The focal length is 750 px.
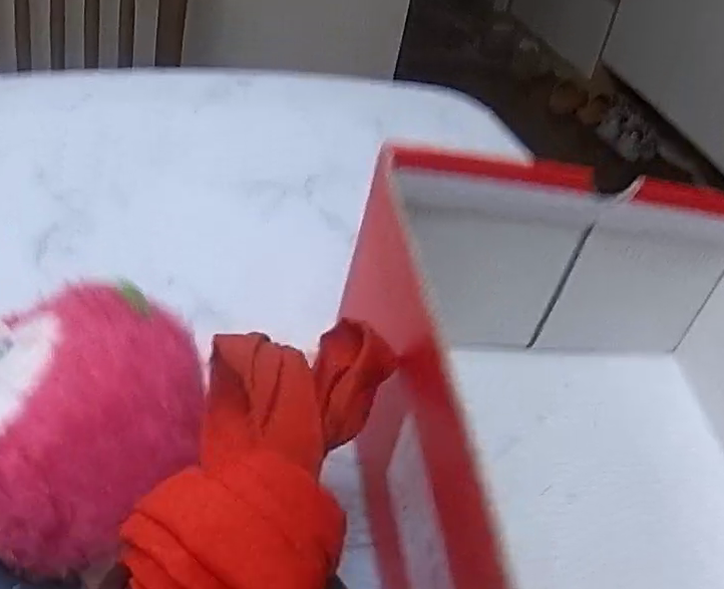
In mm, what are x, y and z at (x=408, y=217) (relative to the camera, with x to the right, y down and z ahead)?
(19, -31, 302)

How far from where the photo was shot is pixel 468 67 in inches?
103.08

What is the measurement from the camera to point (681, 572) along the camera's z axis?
0.982ft

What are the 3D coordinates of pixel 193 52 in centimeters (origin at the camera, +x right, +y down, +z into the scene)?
(-27.7, -42.6, 122.6)

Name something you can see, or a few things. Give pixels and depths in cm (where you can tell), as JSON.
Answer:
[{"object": "knotted red cloth", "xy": [247, 537], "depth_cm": 13.0}, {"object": "open cardboard box", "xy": [628, 487], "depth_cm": 33.0}, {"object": "pink plush toy", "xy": [76, 436]}]

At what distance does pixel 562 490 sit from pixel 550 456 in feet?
0.06

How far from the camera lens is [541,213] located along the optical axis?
30.9 cm

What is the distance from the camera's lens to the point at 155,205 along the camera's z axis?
1.387ft

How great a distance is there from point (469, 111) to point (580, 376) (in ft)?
0.95

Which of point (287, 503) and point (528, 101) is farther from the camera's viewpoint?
point (528, 101)

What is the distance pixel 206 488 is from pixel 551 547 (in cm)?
21.0

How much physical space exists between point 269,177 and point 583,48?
8.018 feet

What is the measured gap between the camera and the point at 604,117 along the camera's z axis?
2401mm

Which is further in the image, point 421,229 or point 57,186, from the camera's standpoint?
point 57,186

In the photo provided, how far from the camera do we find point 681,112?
2171 mm

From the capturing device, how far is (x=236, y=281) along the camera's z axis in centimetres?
38.8

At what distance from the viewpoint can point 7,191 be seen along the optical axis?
1.340ft

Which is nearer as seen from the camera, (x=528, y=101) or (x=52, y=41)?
(x=52, y=41)
